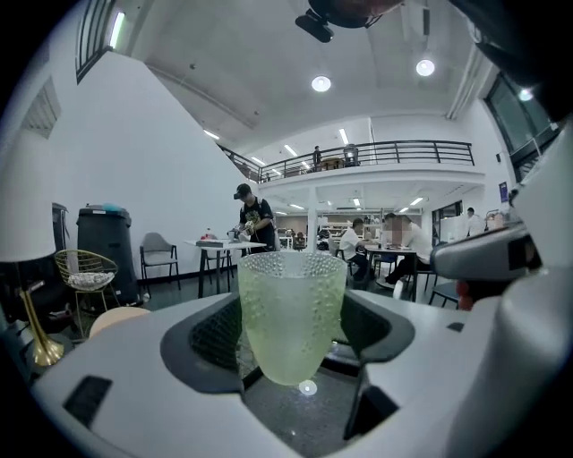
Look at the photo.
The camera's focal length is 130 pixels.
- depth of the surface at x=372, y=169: 303.4 centimeters.
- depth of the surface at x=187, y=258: 192.5 centimeters.
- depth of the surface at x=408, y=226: 154.7 centimeters.
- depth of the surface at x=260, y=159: 754.6 centimeters.
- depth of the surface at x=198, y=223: 210.0 centimeters.
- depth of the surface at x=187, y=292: 148.0 centimeters.
